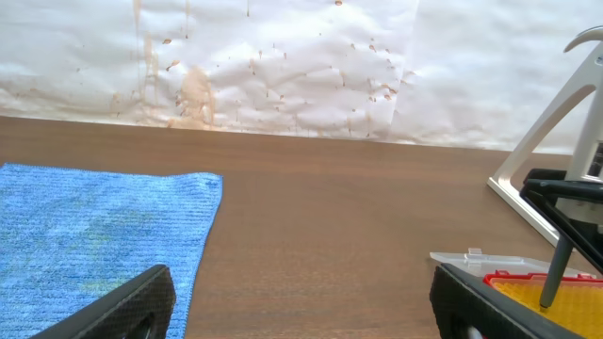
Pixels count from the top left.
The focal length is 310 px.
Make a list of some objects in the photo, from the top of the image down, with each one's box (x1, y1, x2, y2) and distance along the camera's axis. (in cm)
1. blue cloth: [0, 164, 222, 339]; 32.0 cm
2. clear plastic case: [430, 248, 596, 278]; 35.6 cm

